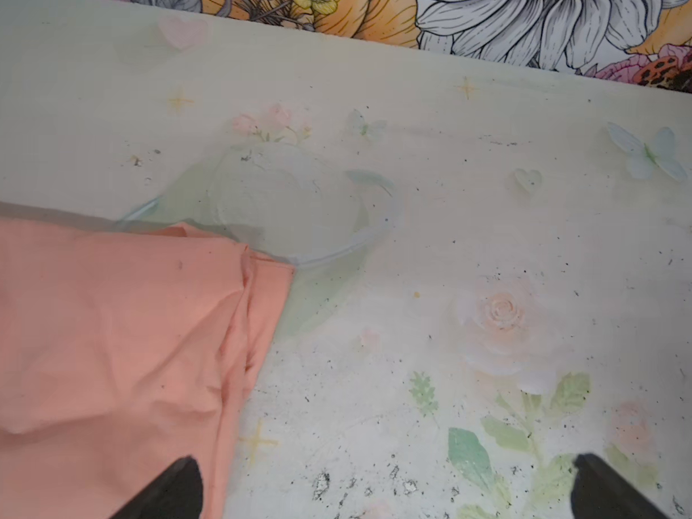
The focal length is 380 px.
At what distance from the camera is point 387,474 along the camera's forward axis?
301 millimetres

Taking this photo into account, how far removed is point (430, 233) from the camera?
385 millimetres

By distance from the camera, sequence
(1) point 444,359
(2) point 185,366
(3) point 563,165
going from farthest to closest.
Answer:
(3) point 563,165 > (1) point 444,359 > (2) point 185,366

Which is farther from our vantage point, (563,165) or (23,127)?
(563,165)

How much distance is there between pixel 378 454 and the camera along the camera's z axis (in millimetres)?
306

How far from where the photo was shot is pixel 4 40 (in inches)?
16.96

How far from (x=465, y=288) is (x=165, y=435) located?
0.884ft

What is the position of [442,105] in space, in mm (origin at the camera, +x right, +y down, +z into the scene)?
(118, -173, 451)

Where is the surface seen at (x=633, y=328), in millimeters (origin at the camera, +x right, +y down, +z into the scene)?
(297, 67, 361)

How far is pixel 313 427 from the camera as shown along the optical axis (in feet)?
1.022

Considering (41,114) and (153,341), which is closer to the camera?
(153,341)

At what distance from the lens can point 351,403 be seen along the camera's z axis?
32.0cm

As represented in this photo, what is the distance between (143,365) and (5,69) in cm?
32.7

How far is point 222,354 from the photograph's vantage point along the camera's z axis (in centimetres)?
30.5

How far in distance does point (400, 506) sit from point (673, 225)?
42.8 centimetres

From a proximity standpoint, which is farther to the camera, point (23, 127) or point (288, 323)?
point (23, 127)

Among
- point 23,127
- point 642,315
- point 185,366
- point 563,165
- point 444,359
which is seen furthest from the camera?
point 563,165

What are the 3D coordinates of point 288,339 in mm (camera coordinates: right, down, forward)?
(-47, 64, 336)

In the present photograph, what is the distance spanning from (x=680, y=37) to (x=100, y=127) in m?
0.692

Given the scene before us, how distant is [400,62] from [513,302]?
306 mm

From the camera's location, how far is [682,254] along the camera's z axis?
0.399 meters

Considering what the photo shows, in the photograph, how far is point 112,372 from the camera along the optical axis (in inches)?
11.78

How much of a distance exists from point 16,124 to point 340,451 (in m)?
0.406
